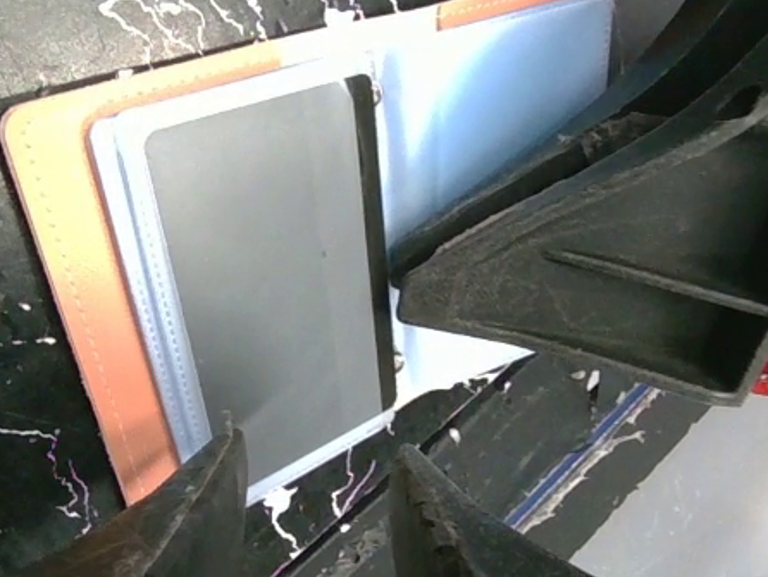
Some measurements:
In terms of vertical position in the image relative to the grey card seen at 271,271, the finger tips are further down.
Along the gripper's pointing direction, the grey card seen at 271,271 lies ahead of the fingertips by 0.04 metres.
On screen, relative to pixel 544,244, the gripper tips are lower.
